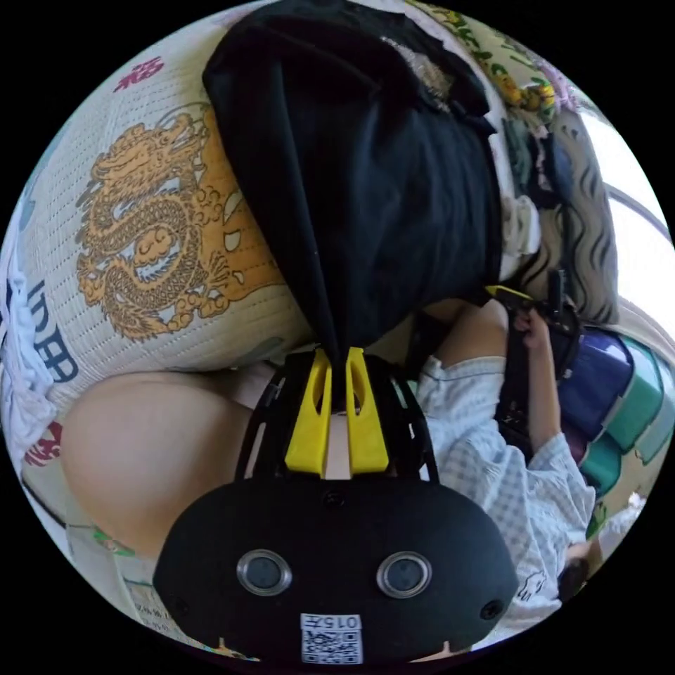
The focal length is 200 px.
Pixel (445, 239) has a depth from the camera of 9.6 inches.
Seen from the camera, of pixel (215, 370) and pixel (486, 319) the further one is pixel (486, 319).
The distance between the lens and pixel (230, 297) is 5.5 inches.
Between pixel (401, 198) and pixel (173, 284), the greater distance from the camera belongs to pixel (401, 198).
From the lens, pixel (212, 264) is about 4.8 inches away.
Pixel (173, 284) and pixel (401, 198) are 9.1 inches apart.
